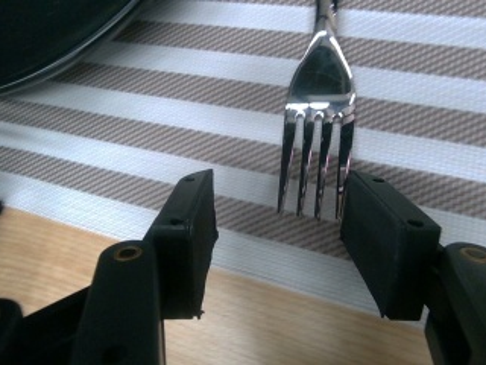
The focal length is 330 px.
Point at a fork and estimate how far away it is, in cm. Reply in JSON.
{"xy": [319, 102], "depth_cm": 11.2}
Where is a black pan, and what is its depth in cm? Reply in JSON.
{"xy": [2, 43], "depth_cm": 14.8}
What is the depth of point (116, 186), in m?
0.14
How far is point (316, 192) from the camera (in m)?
0.12
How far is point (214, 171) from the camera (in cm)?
12.6
